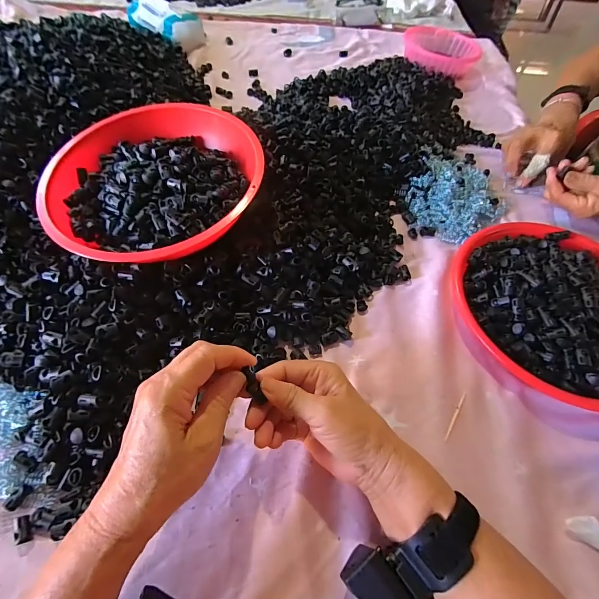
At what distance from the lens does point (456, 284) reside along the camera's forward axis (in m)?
0.41

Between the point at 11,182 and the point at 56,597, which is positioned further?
the point at 11,182

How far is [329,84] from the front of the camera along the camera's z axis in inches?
26.63

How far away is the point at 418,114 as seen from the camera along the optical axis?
59.4 cm

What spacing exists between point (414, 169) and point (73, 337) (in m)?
0.49

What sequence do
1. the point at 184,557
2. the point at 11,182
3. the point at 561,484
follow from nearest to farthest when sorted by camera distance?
the point at 184,557 < the point at 561,484 < the point at 11,182

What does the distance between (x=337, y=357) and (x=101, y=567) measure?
25.4 cm

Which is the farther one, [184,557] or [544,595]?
[184,557]

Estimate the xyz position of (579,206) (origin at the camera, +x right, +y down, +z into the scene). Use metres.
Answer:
(0.405, -0.134, 0.480)

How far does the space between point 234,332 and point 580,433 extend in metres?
0.37

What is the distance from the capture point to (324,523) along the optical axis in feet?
0.95

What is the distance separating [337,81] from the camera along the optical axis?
0.68 metres

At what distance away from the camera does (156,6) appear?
726mm

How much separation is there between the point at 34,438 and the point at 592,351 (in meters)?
0.56

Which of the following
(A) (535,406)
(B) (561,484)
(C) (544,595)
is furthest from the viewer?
(A) (535,406)

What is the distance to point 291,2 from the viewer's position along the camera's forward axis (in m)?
0.94

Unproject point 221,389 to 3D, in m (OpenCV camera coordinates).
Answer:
(-0.059, 0.068, 0.252)

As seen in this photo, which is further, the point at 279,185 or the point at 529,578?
the point at 279,185

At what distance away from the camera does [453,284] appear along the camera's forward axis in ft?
1.34

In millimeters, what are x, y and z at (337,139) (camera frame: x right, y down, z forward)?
(57, -239, 498)

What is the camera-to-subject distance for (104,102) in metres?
0.47

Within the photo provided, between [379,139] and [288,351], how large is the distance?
36.7cm
